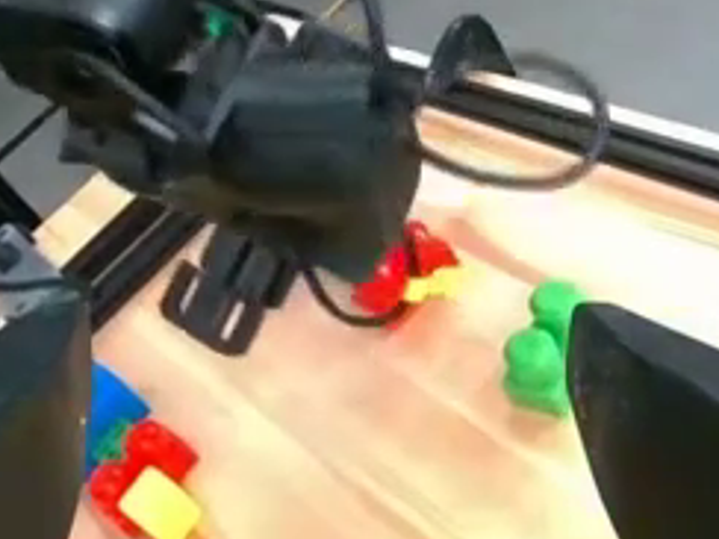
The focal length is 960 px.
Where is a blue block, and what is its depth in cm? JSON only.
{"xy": [119, 407], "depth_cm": 61.6}
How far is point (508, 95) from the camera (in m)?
0.676
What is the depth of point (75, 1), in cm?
35.8
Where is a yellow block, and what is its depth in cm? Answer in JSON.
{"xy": [163, 511], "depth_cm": 54.8}
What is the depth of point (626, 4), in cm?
215.6
